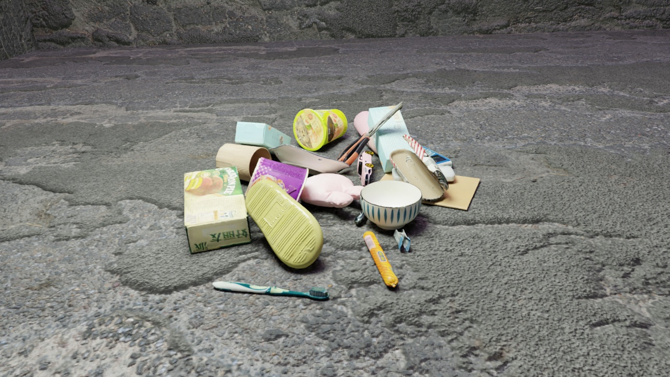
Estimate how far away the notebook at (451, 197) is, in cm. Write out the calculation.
Edges: (380, 180), (475, 193)
True size across the line of sight ≈ 21.1 cm
Size in pixels = √((475 - 380)² + (193 - 180)²) = 96 px
Focal length ≈ 480 px
Distance from the camera = focal length × true size / size in pixels = 480 × 21.1 / 96 = 105.5 cm
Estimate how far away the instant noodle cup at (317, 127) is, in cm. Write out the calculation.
Edges: (293, 129), (347, 129)
True size across the line of sight ≈ 14.6 cm
Size in pixels = 347 - 293 = 54 px
Distance from the camera = focal length × true size / size in pixels = 480 × 14.6 / 54 = 129.8 cm
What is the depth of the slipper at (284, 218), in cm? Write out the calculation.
Edges: (258, 180), (313, 262)
True size across the line of sight ≈ 17.4 cm
Size in pixels = √((313 - 258)² + (262 - 180)²) = 99 px
Distance from the camera = focal length × true size / size in pixels = 480 × 17.4 / 99 = 84.4 cm
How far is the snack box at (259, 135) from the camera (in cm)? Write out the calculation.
Edges: (236, 130), (291, 141)
True size across the line of sight ≈ 13.9 cm
Size in pixels = √((291 - 236)² + (141 - 130)²) = 56 px
Distance from the camera = focal length × true size / size in pixels = 480 × 13.9 / 56 = 119.1 cm
